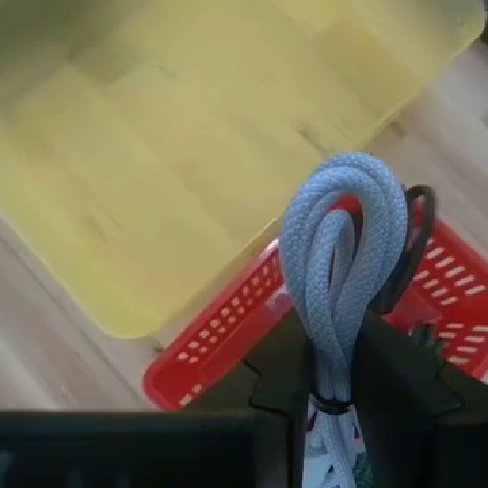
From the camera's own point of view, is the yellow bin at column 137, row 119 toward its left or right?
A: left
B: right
A
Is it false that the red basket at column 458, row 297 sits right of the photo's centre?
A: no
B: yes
A
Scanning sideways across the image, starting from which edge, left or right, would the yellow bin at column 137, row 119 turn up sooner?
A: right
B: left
B
